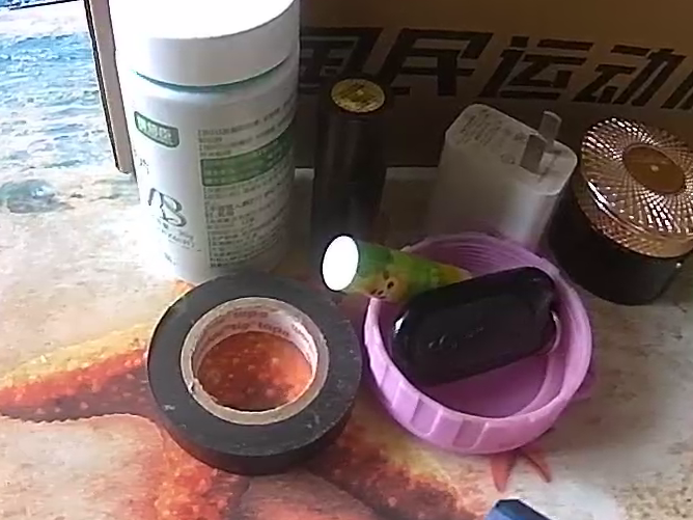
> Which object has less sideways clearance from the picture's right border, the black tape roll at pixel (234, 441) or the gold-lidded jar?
the gold-lidded jar
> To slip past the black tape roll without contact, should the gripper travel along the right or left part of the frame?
right
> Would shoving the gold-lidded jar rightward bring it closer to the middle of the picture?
no
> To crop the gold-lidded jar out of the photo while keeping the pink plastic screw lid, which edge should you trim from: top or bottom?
top
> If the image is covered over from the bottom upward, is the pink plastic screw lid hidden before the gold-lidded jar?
yes
